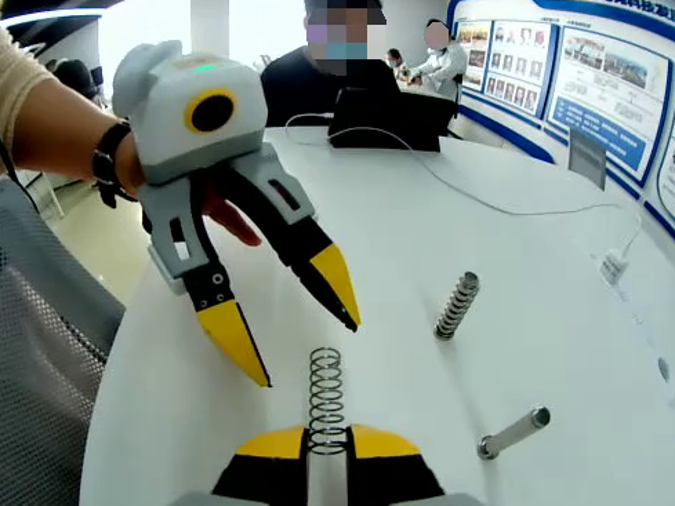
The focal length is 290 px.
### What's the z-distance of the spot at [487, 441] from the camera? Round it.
13 cm

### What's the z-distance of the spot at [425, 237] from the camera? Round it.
30 cm

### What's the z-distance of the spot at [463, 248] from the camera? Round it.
30 cm

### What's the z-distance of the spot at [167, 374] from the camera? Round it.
16 cm

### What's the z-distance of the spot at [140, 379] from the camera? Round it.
15 cm

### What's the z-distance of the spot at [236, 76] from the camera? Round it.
12 cm

